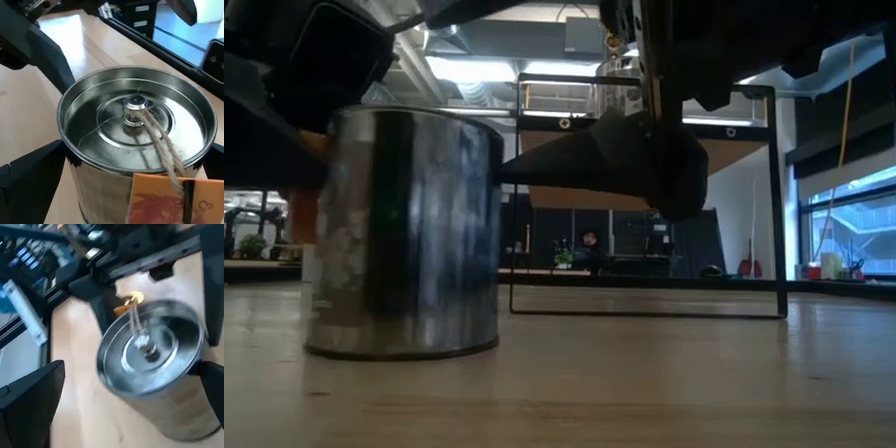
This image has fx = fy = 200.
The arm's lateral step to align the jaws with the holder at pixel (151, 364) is 1.0 cm right.
